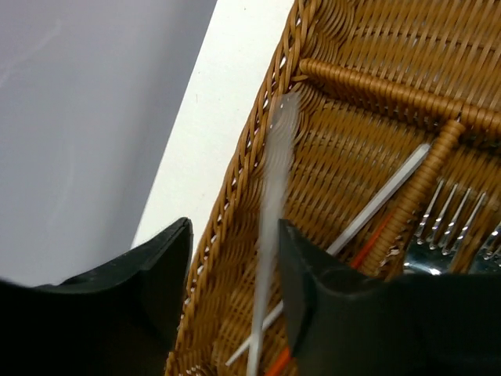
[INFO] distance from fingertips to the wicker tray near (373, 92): 9.9 cm
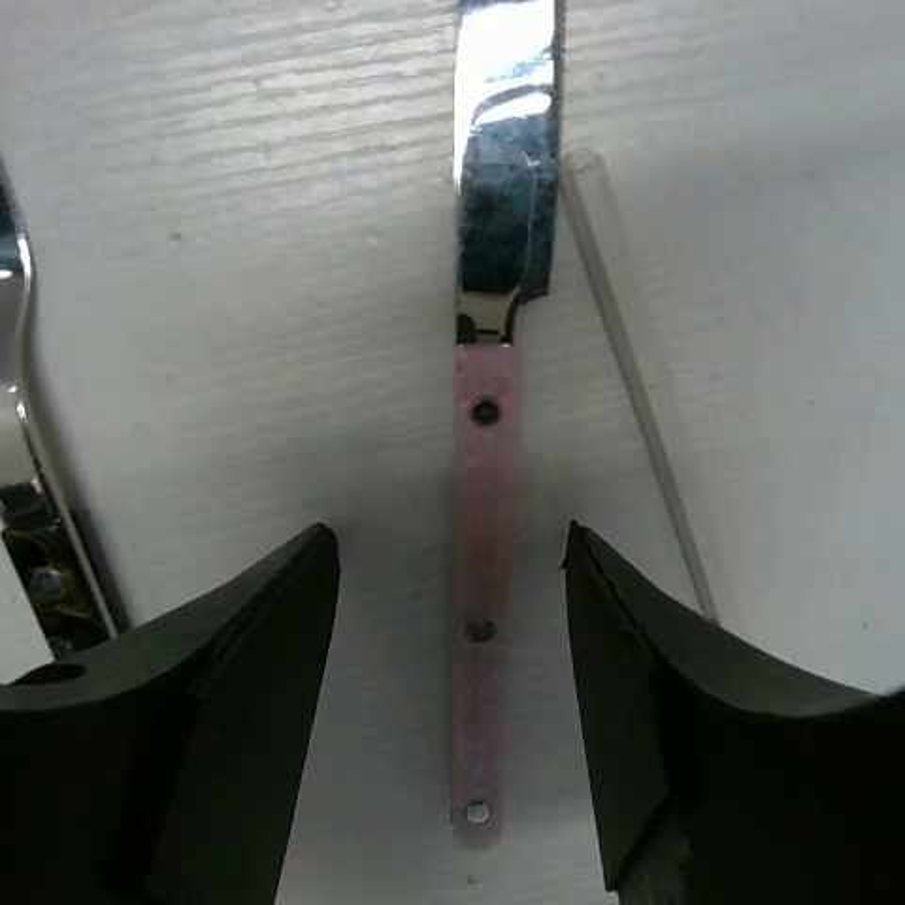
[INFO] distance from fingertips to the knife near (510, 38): 9.2 cm
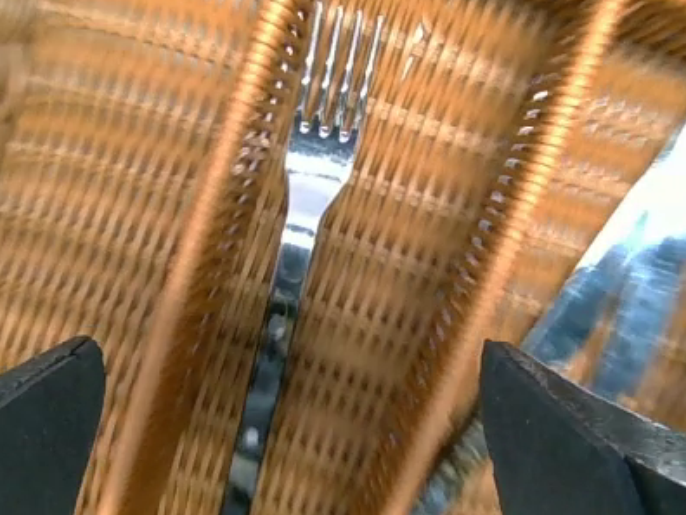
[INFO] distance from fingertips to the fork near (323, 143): 11.0 cm
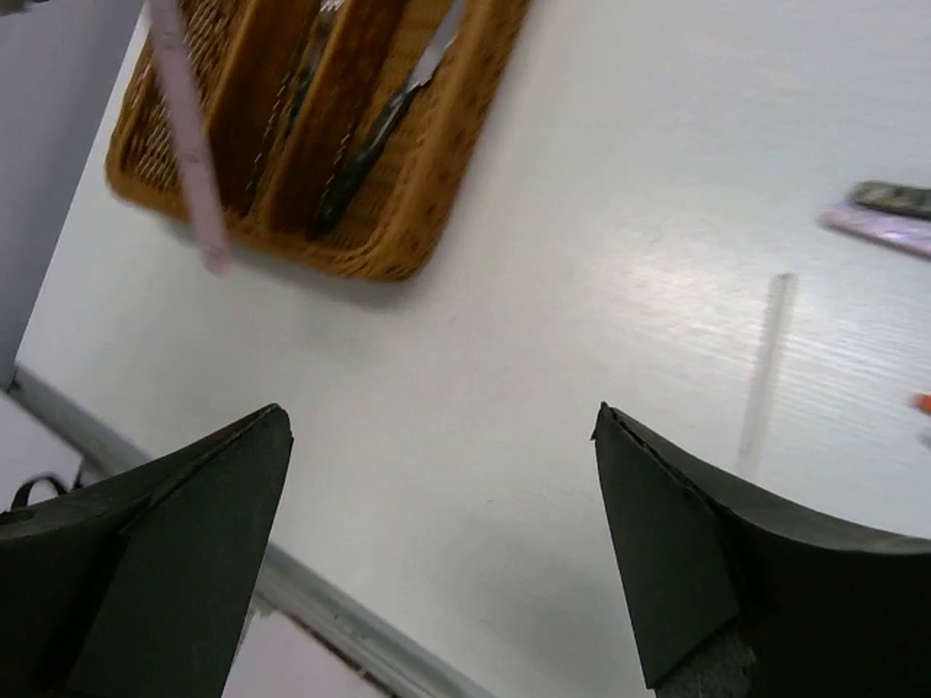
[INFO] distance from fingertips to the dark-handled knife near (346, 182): 30.4 cm
